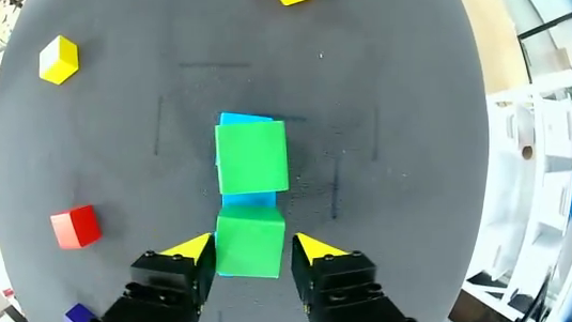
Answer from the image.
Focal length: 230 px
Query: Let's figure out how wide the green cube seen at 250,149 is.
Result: 2.8 centimeters.
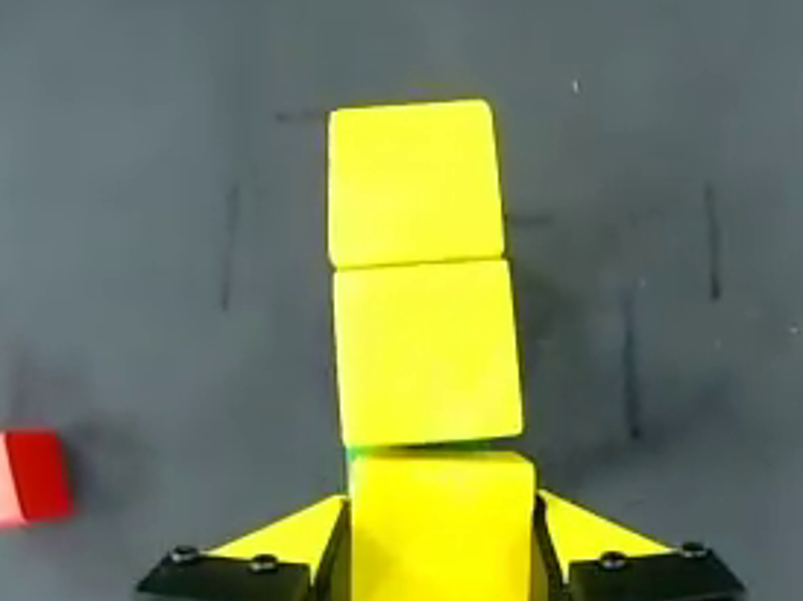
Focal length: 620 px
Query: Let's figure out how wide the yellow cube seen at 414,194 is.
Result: 3.0 centimeters.
